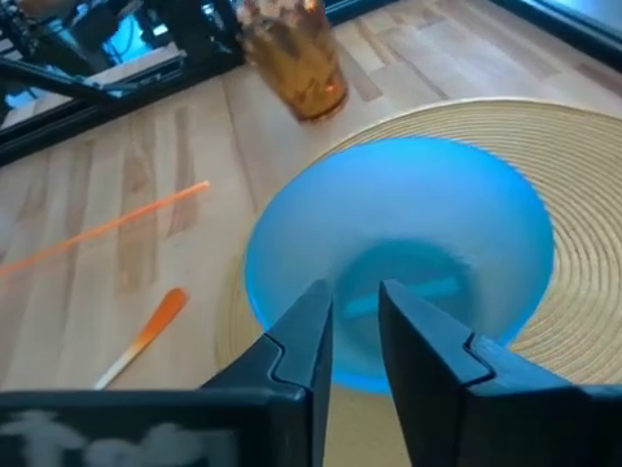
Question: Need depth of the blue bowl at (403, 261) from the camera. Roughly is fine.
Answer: Close to 307 mm.

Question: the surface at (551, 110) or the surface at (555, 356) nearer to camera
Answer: Going with the surface at (555, 356).

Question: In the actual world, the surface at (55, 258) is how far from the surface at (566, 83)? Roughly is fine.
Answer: Roughly 522 mm.

